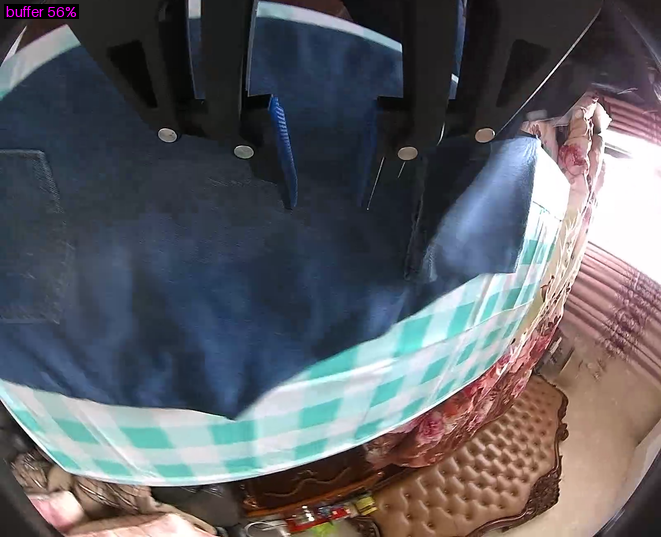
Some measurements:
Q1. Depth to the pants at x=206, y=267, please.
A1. roughly 14.3 cm

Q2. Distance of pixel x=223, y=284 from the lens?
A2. roughly 15.2 cm

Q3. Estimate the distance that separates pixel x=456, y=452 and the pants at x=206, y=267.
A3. roughly 178.1 cm

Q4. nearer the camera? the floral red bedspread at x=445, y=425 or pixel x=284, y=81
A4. pixel x=284, y=81

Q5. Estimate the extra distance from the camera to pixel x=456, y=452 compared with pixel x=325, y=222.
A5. roughly 95.8 cm

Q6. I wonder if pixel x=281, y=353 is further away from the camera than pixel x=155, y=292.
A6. yes

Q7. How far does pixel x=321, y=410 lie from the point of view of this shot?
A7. roughly 28.5 cm

